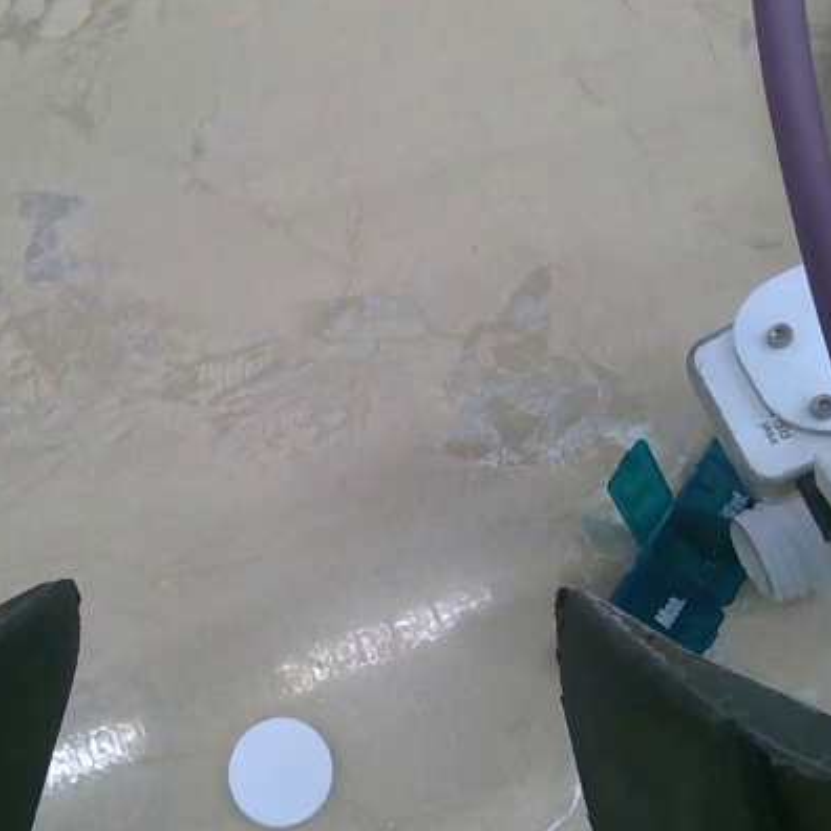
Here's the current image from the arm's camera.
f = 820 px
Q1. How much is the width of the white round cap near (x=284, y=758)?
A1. Approximately 0.039m.

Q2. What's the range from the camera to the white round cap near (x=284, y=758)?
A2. Approximately 0.308m.

